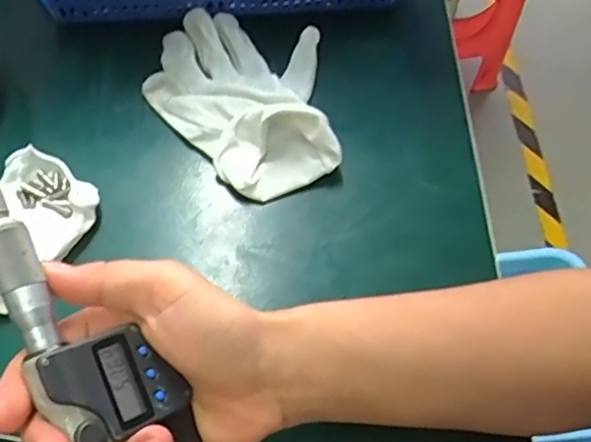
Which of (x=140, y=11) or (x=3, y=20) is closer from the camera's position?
(x=140, y=11)

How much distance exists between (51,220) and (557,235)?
3.982 ft

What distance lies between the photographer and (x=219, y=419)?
0.23 metres

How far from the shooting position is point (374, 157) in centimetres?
36.2

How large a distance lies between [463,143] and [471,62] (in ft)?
3.64

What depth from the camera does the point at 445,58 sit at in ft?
1.36

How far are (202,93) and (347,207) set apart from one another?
0.11 meters

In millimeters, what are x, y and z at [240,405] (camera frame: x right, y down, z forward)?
(-21, 72, 223)

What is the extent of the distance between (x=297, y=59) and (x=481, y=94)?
51.93 inches

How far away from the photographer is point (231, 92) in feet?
1.18

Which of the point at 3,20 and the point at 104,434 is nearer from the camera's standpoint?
the point at 104,434

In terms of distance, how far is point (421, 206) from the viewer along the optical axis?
0.35 metres

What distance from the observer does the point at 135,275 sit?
217mm

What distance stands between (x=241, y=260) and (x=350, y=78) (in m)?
0.15

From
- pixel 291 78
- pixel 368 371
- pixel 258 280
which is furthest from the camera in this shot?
pixel 291 78

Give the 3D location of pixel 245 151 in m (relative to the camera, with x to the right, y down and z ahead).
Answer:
(-0.030, -0.040, 0.351)

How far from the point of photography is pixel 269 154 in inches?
14.03

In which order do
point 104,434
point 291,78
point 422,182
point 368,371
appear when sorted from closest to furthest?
point 104,434 < point 368,371 < point 422,182 < point 291,78

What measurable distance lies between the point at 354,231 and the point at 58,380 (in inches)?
7.61

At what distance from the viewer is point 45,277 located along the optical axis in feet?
0.70

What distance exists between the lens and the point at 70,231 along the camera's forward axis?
1.049 feet

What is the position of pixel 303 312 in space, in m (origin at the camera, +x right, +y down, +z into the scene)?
(0.003, 0.038, 0.238)

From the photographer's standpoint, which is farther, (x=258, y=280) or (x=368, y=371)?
(x=258, y=280)
